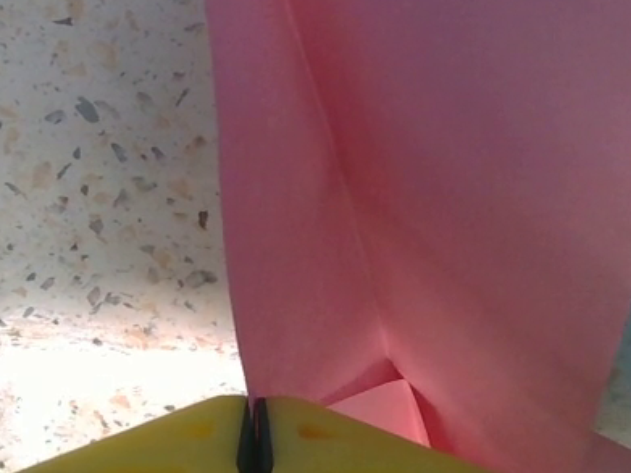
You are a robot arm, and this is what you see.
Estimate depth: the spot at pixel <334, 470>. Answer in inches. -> about 2.8 in
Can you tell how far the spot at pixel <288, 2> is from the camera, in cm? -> about 11.1 cm
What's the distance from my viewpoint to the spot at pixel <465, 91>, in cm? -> about 11.7 cm
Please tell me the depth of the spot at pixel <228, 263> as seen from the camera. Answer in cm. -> about 12.3 cm
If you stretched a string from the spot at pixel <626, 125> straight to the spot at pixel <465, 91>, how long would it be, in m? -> about 0.032 m
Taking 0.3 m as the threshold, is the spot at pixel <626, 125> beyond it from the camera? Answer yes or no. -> no
